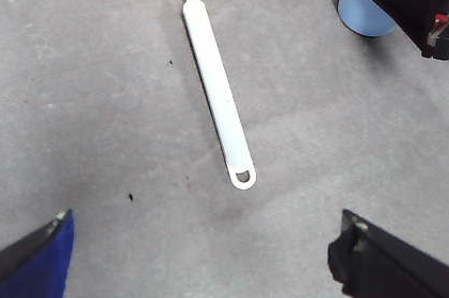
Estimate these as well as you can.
### Do you know how far the fingertips are from the pale handle located at (218, 92) (centimetres)?
Around 25.3 cm

